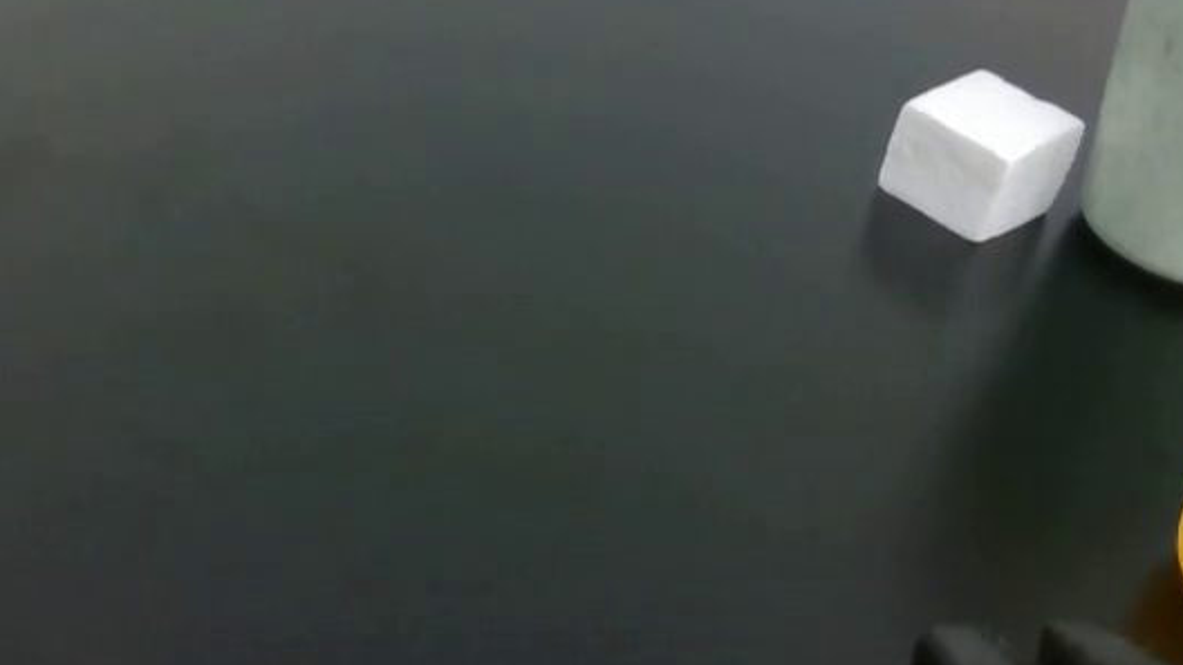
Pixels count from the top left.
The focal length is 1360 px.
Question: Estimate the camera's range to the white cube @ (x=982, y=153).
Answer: Around 35.8 cm.

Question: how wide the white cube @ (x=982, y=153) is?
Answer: Around 4.7 cm.

